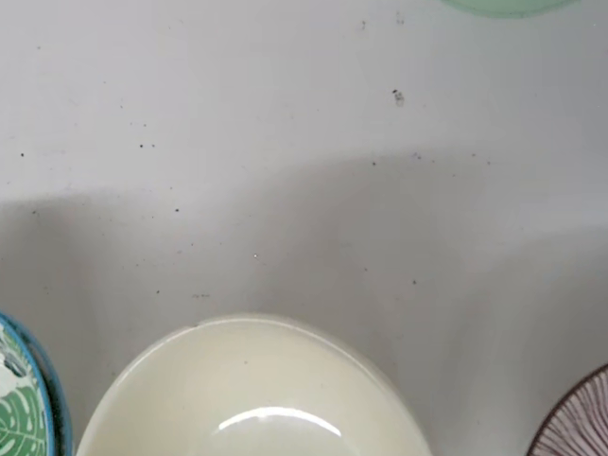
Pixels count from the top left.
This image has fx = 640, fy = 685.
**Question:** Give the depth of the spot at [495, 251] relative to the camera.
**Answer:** It's 28.0cm away.

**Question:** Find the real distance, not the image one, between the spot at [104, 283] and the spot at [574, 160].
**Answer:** Somewhere around 21.6cm.

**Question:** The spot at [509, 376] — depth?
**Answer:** Estimated at 26.8cm.

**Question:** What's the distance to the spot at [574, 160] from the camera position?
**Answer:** 28.5cm, roughly.

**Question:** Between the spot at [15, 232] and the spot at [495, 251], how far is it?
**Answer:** roughly 23.0cm

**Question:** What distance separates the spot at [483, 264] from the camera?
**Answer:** Approximately 28.0cm.

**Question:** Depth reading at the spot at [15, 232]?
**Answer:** About 31.3cm.

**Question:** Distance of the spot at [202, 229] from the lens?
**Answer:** The depth is 30.0cm.

